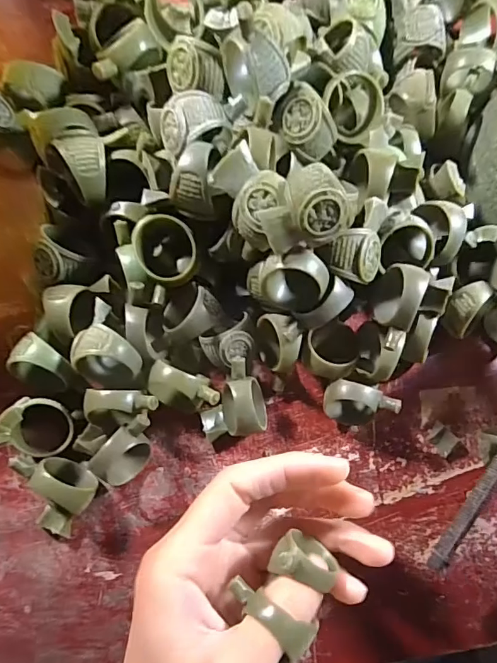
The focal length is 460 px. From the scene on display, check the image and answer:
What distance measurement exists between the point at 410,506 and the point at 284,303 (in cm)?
11.1

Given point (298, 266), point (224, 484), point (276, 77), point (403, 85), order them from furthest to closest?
point (403, 85), point (276, 77), point (298, 266), point (224, 484)

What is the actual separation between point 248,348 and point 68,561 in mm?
123

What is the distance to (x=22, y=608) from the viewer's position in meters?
0.186

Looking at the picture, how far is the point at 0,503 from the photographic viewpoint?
20.1 cm

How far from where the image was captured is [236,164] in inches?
7.12

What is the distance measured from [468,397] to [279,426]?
0.095m

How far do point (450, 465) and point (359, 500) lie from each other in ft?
0.237

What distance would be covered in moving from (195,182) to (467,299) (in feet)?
0.406

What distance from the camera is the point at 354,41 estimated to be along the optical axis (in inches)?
9.17

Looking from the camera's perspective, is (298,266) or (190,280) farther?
(190,280)

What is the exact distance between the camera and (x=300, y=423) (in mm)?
213

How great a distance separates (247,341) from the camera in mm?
204

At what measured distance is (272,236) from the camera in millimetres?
174

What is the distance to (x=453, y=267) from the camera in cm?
22.4

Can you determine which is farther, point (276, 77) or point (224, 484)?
point (276, 77)

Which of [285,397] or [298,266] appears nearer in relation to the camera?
[298,266]

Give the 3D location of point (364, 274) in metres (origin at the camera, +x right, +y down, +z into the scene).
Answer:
(0.047, -0.020, 0.189)

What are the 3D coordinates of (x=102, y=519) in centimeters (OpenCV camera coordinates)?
(-6.5, 8.5, 19.8)

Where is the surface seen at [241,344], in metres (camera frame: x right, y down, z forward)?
(-0.002, 0.008, 0.203)

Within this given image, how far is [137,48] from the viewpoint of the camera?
0.754 feet

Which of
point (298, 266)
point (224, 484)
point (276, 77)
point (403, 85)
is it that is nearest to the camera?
point (224, 484)
